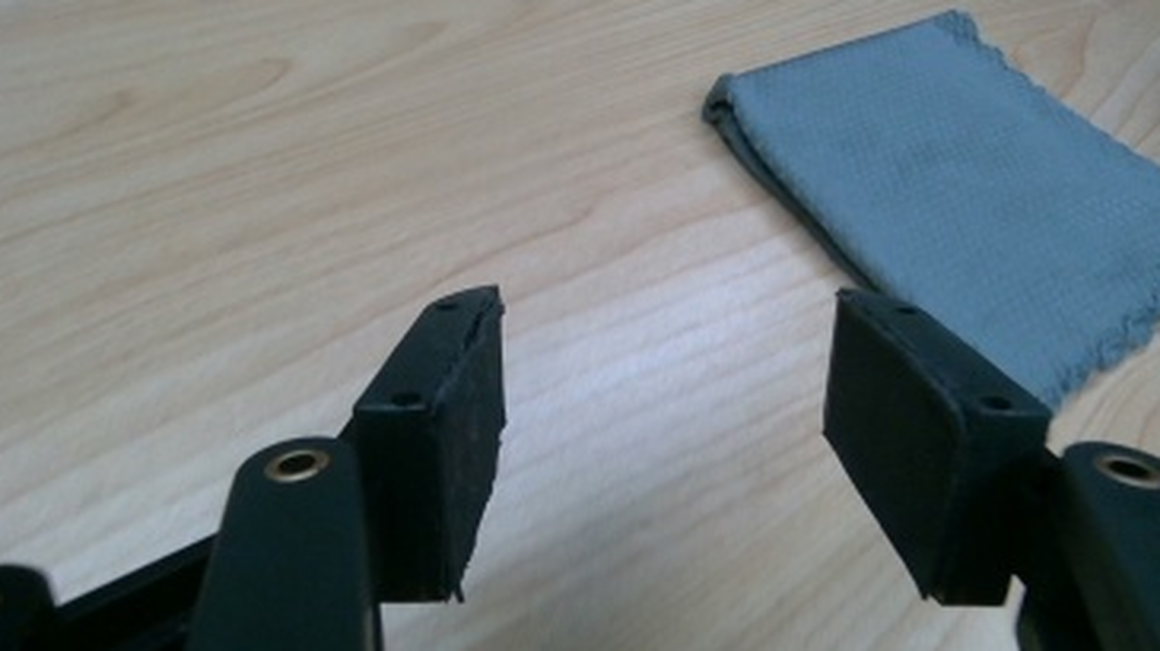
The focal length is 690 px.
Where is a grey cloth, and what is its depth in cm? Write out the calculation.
Location: (977, 201)
Edge pixels: (796, 62), (1153, 322)
Span in pixels = sqrt((1153 - 796)^2 + (322 - 62)^2) = 442 px
Actual span ≈ 12.5 cm
Depth = focal length * actual span / span in pixels = 690 * 12.5 / 442 = 19.5 cm
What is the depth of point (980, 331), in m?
0.169
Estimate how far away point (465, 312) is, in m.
0.092
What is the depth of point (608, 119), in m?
0.205
